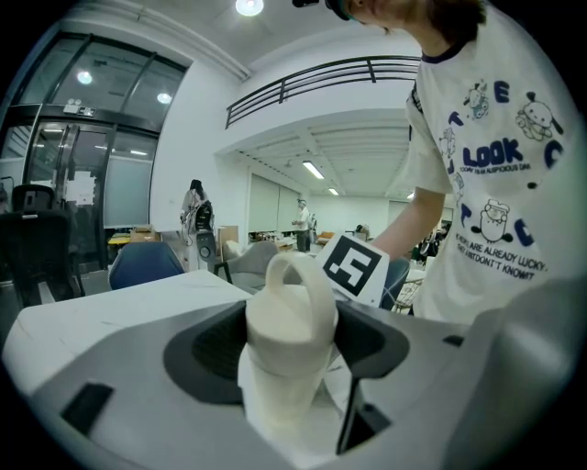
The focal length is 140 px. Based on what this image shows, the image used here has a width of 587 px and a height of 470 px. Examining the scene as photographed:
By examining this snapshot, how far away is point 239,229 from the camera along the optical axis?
3.59 m

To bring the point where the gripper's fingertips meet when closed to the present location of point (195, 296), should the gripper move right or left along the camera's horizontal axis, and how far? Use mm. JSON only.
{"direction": "left", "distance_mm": 276}

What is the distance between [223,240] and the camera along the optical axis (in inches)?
117.97

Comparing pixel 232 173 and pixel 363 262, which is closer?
pixel 363 262

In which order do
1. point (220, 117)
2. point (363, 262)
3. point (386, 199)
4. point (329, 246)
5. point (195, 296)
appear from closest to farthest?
point (363, 262) → point (329, 246) → point (195, 296) → point (220, 117) → point (386, 199)

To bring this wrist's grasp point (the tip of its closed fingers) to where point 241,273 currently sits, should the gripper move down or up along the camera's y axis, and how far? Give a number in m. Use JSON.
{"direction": "down", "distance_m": 0.261}

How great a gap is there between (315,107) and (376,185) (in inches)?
165.56

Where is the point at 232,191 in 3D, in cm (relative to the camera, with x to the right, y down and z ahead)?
(-146.4, -109.6, 322.6)

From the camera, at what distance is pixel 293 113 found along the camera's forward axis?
1.65m

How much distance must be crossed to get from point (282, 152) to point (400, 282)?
3503 mm

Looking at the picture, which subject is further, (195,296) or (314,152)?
(314,152)

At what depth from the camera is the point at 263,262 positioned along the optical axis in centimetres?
105.2

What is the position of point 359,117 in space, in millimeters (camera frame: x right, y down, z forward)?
(895, -1521, 1359)

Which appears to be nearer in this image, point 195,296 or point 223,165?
point 195,296

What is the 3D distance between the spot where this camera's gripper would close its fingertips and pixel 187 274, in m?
0.52

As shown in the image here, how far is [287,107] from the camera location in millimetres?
1705

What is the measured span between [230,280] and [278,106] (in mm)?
2621

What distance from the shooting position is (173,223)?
6.968ft

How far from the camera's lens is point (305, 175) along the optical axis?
4.75m

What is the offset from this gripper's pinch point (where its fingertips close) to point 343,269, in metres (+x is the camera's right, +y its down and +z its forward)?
(0.049, -0.016, 0.033)

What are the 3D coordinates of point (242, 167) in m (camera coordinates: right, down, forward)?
(-1.284, -1.798, 3.349)

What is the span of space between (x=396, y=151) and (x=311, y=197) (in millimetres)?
4127

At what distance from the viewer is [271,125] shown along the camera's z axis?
5.939ft

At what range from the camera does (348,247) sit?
145 millimetres

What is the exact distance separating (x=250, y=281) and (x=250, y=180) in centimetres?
330.7

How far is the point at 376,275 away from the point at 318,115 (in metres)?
2.12

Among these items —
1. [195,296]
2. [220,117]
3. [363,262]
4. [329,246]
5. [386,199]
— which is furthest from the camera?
[386,199]
